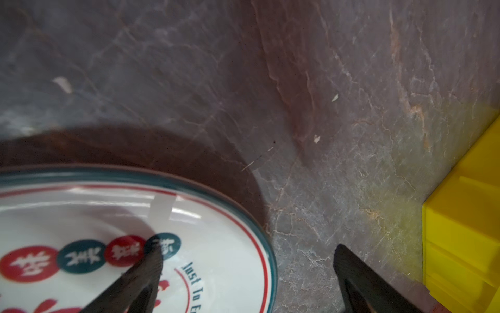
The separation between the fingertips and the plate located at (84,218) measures 7.7 centimetres.
